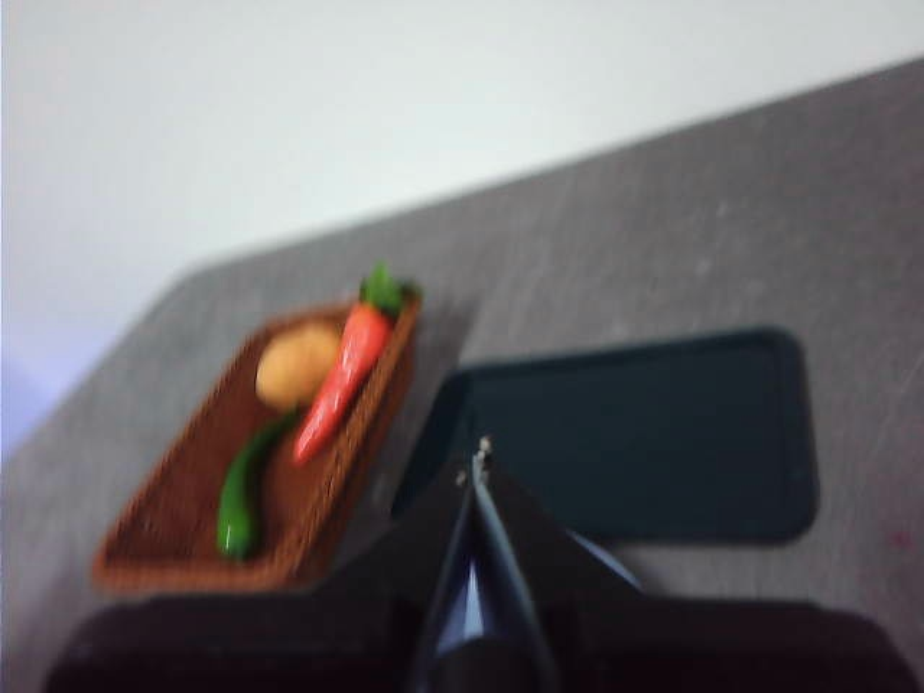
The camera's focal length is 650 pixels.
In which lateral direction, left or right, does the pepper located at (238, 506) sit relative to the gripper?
Left.
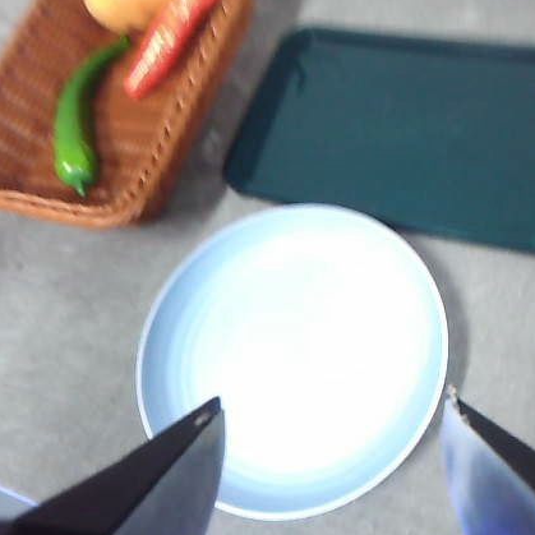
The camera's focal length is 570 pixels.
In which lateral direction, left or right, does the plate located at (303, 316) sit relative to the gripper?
Left.
